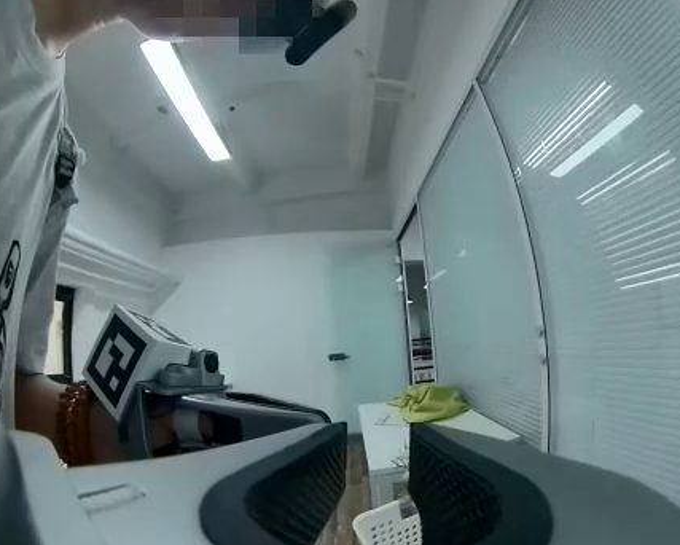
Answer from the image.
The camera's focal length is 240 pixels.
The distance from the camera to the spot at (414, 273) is 2.69 metres.
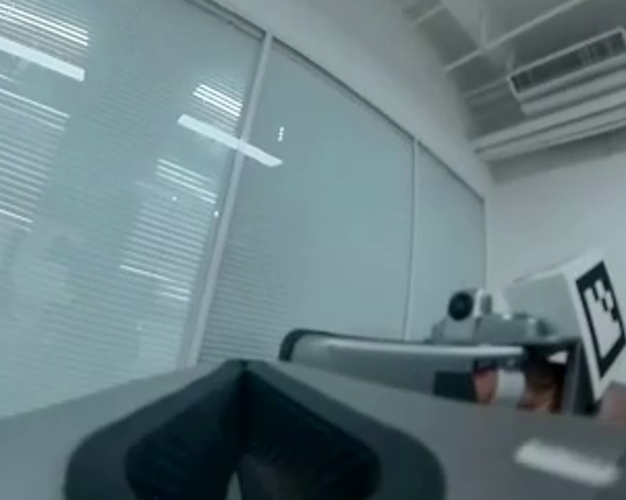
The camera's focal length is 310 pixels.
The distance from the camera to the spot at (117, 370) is 0.76 metres.
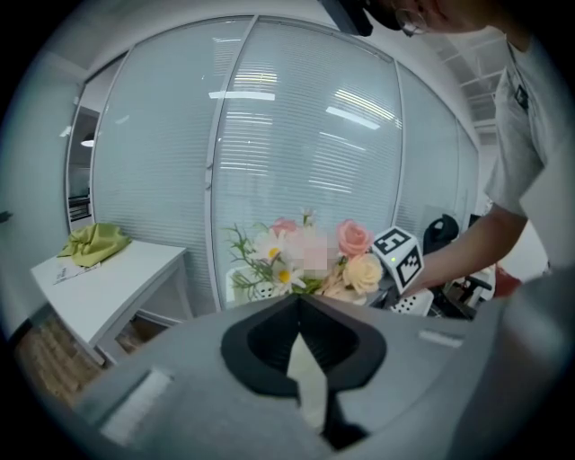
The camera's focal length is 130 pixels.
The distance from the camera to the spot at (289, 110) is 0.55 metres.
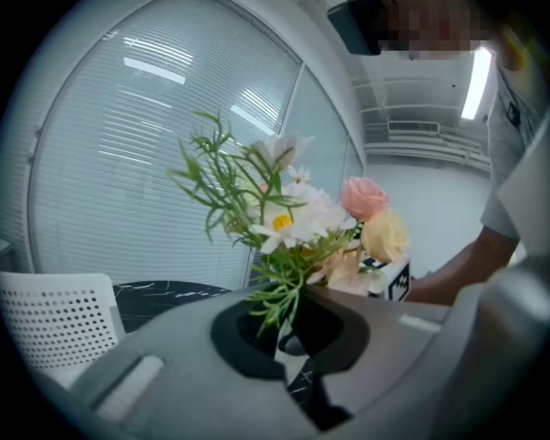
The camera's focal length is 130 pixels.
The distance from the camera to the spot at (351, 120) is 1.43 metres.
